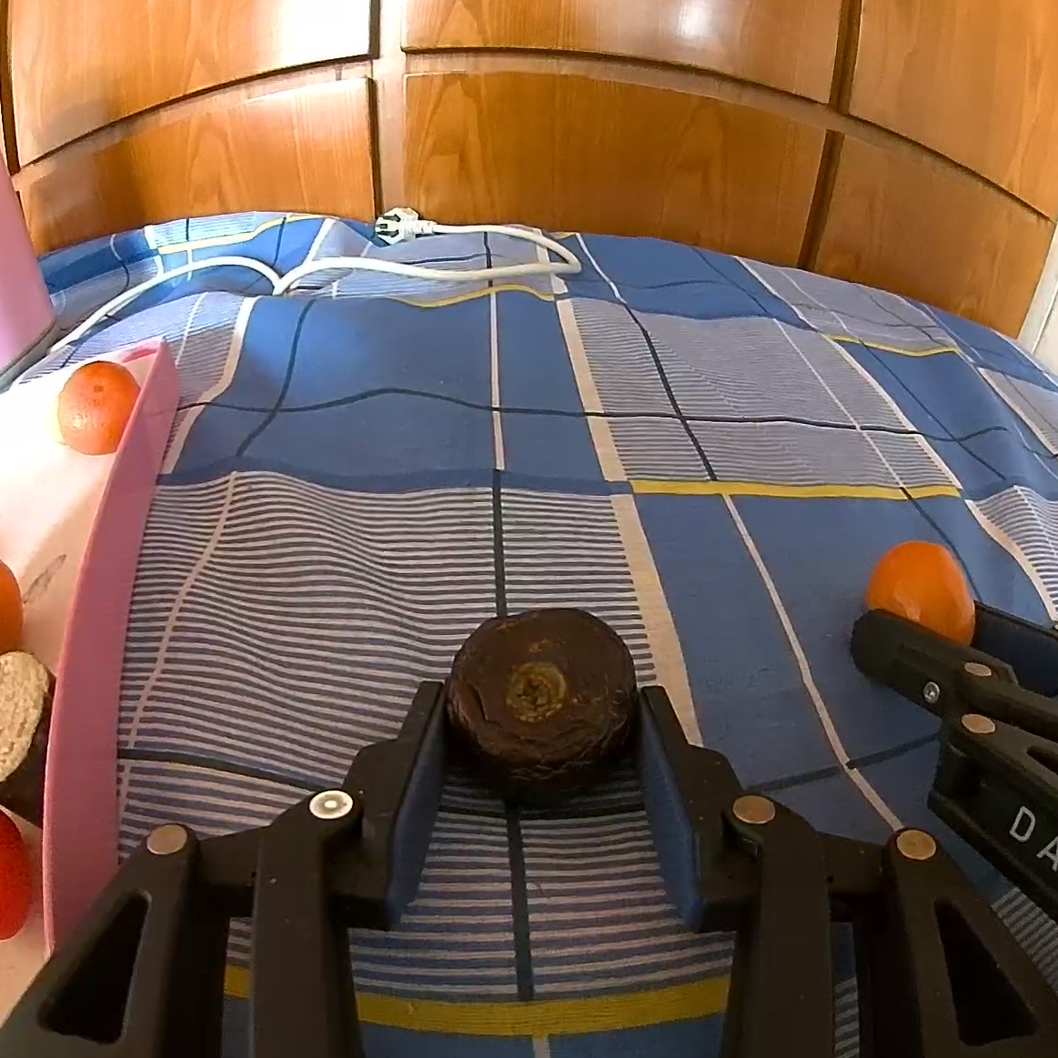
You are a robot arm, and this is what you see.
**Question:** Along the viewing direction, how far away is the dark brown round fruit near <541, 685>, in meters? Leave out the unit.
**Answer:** 0.111

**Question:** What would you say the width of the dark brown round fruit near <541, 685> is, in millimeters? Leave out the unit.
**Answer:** 38

